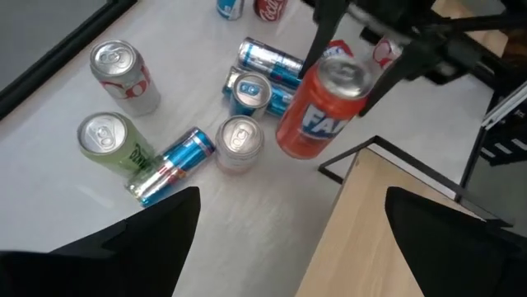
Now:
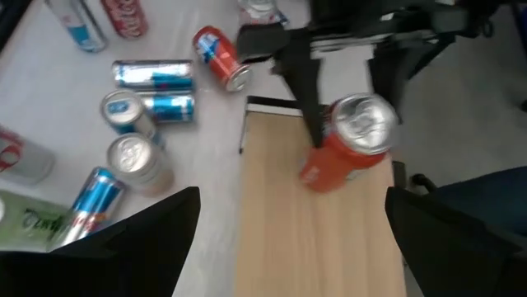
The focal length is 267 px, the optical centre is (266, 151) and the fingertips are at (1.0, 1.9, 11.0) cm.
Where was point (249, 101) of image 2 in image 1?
[375, 141]
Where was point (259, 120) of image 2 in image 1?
[372, 161]
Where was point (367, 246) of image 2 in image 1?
out of view
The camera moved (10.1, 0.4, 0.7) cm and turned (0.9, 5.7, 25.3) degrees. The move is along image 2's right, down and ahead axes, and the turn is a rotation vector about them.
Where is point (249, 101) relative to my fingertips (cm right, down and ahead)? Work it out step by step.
Match in image 1: (375, 141)
Lens distortion: small
Without the rotation = (375, 141) rotated by (-0.9, -5.7, -25.3) degrees = (333, 107)
Parallax in x = 333 - 249 = 84 px
Pixels from centre = 333 - 266 = 67 px
Depth = (focal length × move right - pixels from centre × move ahead) / parallax = (267 × 10.1 - 67 × 0.7) / 84 = (2696.7 - 46.9) / 84 = 2649.8 / 84 = 31.5 cm
Right of the camera = (x - centre x) × depth / focal length = (249 - 266) × 31.5 / 267 = -2.0 cm
Down from the camera = (y - centre y) × depth / focal length = (101 - 151) × 31.5 / 267 = -5.9 cm
Offset = (right, down, depth) - fingertips = (-2.0, -5.9, 31.5) - (1.0, 1.9, 11.0) = (-3.0, -7.8, 20.5) cm
Between the fingers? no
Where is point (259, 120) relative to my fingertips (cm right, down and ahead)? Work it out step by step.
Match in image 1: (372, 161)
Lens distortion: small
Without the rotation = (372, 161) rotated by (-0.9, -5.7, -25.3) degrees = (338, 126)
Parallax in x = 338 - 259 = 79 px
Pixels from centre = 338 - 266 = 72 px
Depth = (focal length × move right - pixels from centre × move ahead) / parallax = (267 × 10.1 - 72 × 0.7) / 79 = (2696.7 - 50.4) / 79 = 2646.3 / 79 = 33.5 cm
Right of the camera = (x - centre x) × depth / focal length = (259 - 266) × 33.5 / 267 = -0.9 cm
Down from the camera = (y - centre y) × depth / focal length = (120 - 151) × 33.5 / 267 = -3.9 cm
Offset = (right, down, depth) - fingertips = (-0.9, -3.9, 33.5) - (1.0, 1.9, 11.0) = (-1.9, -5.8, 22.5) cm
Between the fingers? no
